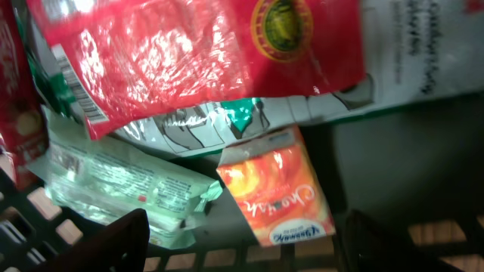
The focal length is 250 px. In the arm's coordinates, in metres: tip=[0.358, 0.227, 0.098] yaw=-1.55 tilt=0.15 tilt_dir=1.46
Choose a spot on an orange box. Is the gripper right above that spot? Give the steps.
Orange box: at (266, 171)
Going straight down, the gripper lands at: (254, 164)
Gap right in the picture ~ 0.007 m
Gap up in the picture ~ -0.004 m
Picture right, in the arm's axes = (cos(yaw), sin(yaw)) = (cos(-1.55), sin(-1.55)) = (0.021, -1.000)
Picture up, in the arm's axes = (-sin(yaw), cos(yaw)) = (1.000, 0.021)
Move = gap right * picture right + gap up * picture up = 0.007 * (0.021, -1.000) + (-0.004) * (1.000, 0.021) = (-0.004, -0.007) m
Target = tip + move = (0.358, 0.227) + (-0.004, -0.007) = (0.354, 0.220) m
Distance to move = sqrt((-0.004)**2 + (-0.007)**2) = 0.008 m
Lined up (within 0.02 m)? 0.008 < 0.02, so yes
